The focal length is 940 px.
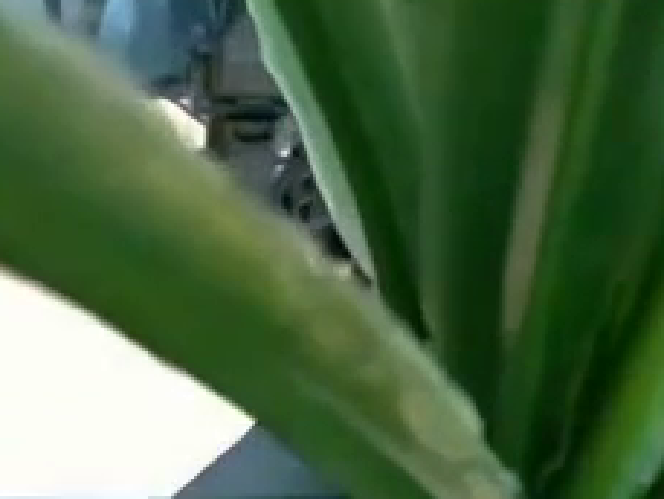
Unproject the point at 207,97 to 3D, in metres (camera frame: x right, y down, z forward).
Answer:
(-0.075, -0.092, 0.566)

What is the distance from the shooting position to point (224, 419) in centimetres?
50.8

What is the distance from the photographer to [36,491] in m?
0.460

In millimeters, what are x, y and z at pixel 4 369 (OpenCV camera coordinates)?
(-174, 63, 519)

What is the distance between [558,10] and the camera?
0.189ft

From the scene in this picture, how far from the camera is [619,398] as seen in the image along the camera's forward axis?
0.066 m

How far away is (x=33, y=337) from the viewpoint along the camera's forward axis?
0.541 meters

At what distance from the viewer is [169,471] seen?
47.6 cm

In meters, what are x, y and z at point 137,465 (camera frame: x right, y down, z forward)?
(-0.094, 0.104, 0.478)

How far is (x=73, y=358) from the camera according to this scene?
1.745ft

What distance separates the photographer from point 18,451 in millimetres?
478

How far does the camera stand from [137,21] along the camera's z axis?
2438 millimetres
